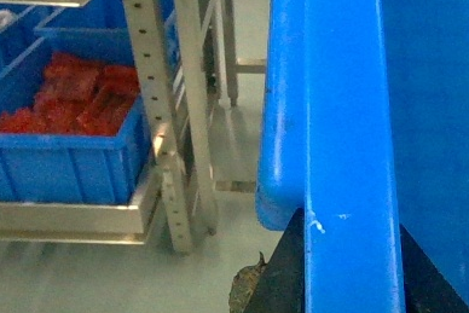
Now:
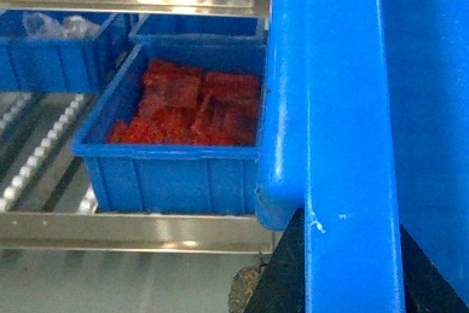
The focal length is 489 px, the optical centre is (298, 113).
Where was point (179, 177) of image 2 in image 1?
[44, 166]
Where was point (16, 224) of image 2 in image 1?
out of view
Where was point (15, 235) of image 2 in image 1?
out of view
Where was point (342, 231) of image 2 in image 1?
moved
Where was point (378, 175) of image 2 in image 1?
moved
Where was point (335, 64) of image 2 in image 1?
moved
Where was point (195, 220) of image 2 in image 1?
[63, 211]
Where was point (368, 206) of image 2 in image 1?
moved
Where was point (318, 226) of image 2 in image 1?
moved
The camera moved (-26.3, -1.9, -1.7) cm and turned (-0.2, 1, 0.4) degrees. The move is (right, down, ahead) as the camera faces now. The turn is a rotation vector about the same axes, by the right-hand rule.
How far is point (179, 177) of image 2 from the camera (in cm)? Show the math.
In image 1: (44, 166)
Lens distortion: small
With the camera's turn undone = (44, 166) rotated by (0.2, -1, -0.4) degrees = (34, 167)
Parallax in x = 34 − 179 = -145 px
Pixels from centre = 34 − 298 = -264 px
Depth = (focal length × move right − pixels from centre × move ahead) / parallax = (489 × (-26.3) − (-264) × (-1.7)) / (-145) = (-12860.7 − 448.8) / (-145) = -13309.5 / (-145) = 91.8 cm
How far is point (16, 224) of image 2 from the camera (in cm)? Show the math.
In image 1: out of view, so can't triangulate
Depth ≈ 92.8 cm
